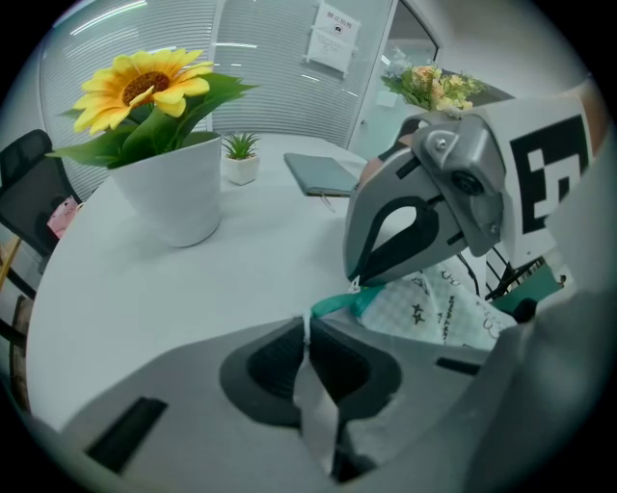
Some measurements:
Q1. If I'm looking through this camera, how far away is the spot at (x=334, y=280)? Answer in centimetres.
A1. 13.9 centimetres

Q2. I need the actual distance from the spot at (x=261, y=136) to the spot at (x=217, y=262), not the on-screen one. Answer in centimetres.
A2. 69.7 centimetres

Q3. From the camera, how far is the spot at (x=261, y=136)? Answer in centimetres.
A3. 56.4 centimetres

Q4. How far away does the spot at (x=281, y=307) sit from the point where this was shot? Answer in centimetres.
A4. 11.3 centimetres

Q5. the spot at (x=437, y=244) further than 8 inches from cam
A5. no

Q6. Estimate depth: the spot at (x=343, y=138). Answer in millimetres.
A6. 1084 millimetres

